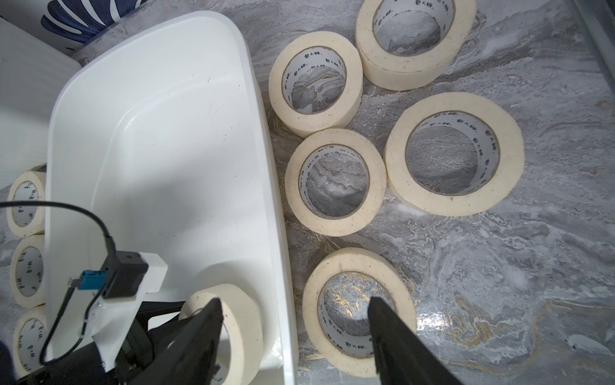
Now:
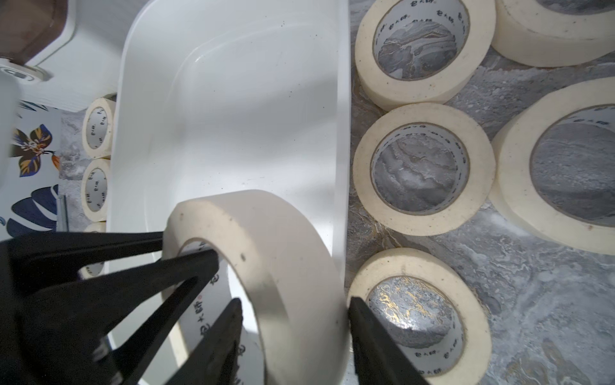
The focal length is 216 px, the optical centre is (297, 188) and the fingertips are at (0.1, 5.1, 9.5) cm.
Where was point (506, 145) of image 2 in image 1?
[388, 150]
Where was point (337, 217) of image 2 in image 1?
[272, 240]
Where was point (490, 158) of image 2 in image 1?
[380, 162]
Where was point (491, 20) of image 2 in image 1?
[359, 64]
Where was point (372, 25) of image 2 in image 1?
[278, 75]
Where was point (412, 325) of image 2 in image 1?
[363, 314]
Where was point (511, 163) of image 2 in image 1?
[394, 163]
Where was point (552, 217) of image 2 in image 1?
[428, 197]
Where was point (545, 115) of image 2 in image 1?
[407, 125]
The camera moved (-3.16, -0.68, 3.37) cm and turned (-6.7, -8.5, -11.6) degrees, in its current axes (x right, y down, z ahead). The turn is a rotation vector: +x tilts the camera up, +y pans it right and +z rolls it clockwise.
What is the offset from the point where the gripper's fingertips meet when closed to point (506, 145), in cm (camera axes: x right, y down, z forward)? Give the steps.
In image 1: (388, 150)
Lens distortion: small
Corrected for the turn = (388, 150) rotated by (6.7, 8.5, 11.6) degrees = (441, 144)
Shift in x = 441 - 506 = -65 px
Pixels from centre = 441 - 297 = 144 px
Depth = (focal length × move right - pixels from centre × move ahead) / shift = (216 × (-3.16) - 144 × 3.37) / (-65) = (-682.56 - 485.28) / (-65) = -1167.84 / (-65) = 18.0 cm
Right of the camera ≈ 17.5 cm
Down from the camera ≈ -3.4 cm
From the fingertips = (right, down, depth) - fingertips = (17.5, -3.4, 18.0) - (0.1, 5.1, 9.5) = (17.4, -8.5, 8.5) cm
Between the fingers? no
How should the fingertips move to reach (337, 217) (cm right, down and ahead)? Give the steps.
In image 1: (272, 240)
Lens distortion: small
Corrected for the turn = (272, 240) rotated by (6.7, 8.5, 11.6) degrees = (297, 211)
Shift in x = 297 - 337 = -40 px
Pixels from centre = 297 - 297 = 0 px
Depth = (focal length × move right - pixels from centre × move ahead) / shift = (216 × (-3.16) - 0 × 3.37) / (-40) = (-682.56 - 0) / (-40) = -682.56 / (-40) = 17.1 cm
Right of the camera ≈ 3.2 cm
Down from the camera ≈ 2.1 cm
From the fingertips = (right, down, depth) - fingertips = (3.2, 2.1, 17.1) - (0.1, 5.1, 9.5) = (3.1, -3.0, 7.6) cm
Between the fingers? no
